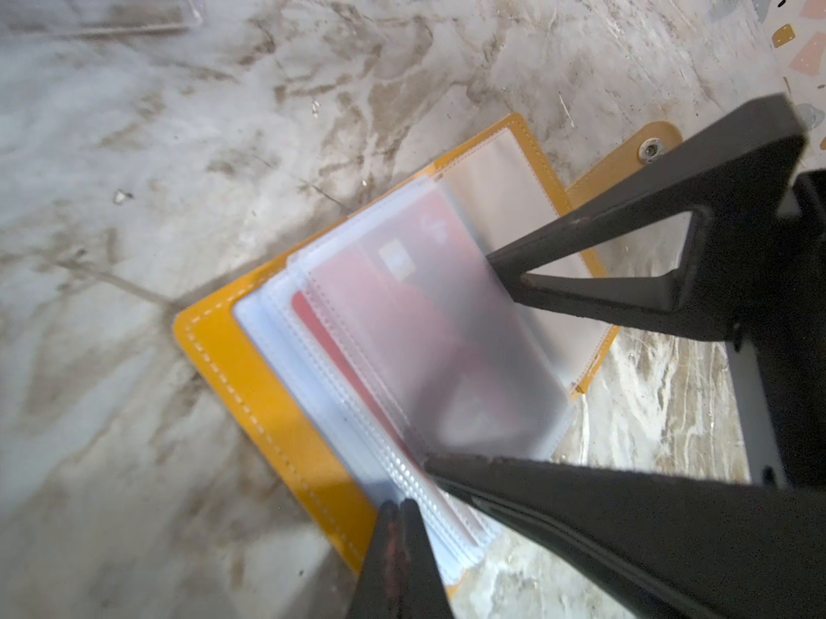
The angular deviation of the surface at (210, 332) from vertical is 73°.
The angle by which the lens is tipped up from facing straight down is 33°.
